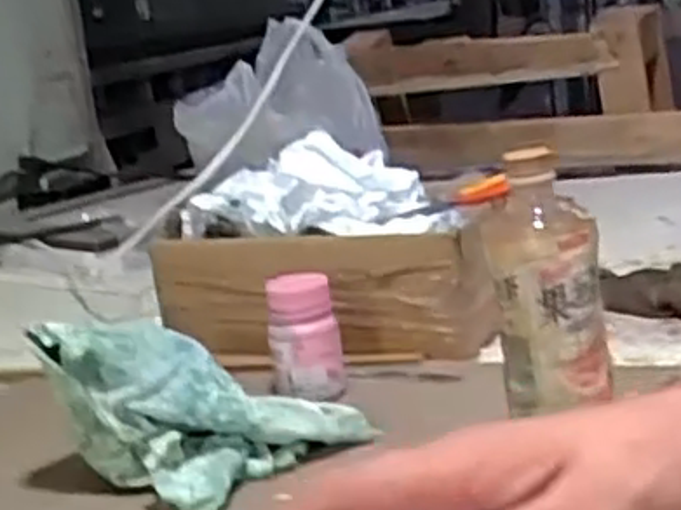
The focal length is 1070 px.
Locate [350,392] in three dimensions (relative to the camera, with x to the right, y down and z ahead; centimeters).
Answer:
(0.9, 11.5, 89.4)

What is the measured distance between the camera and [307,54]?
4.693ft

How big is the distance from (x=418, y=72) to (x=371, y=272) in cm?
102.6

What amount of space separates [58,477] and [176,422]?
11.8 centimetres

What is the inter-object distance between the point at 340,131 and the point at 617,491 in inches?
52.58

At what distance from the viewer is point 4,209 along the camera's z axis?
1943 millimetres

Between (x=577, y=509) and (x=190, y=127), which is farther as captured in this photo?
(x=190, y=127)

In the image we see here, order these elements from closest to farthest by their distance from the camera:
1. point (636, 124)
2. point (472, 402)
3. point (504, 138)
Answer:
1. point (472, 402)
2. point (636, 124)
3. point (504, 138)

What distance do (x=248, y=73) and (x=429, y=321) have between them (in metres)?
0.728

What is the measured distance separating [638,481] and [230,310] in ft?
2.720

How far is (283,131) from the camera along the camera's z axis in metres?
1.504

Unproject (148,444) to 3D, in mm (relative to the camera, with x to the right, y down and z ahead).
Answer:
(-134, 133, 747)

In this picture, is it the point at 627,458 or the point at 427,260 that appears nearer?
the point at 627,458

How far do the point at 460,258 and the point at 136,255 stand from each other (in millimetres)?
583

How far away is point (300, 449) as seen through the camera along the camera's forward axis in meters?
0.767

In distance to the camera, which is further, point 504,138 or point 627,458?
point 504,138

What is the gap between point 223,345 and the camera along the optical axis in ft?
3.501

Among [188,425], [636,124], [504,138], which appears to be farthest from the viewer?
[504,138]

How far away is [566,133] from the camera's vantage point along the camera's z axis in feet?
6.047

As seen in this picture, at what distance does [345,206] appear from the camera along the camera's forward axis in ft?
3.802

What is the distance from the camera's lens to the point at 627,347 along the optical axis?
978 millimetres

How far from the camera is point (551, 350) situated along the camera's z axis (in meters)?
0.689

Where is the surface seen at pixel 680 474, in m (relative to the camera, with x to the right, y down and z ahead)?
(0.078, 0.051, 0.247)
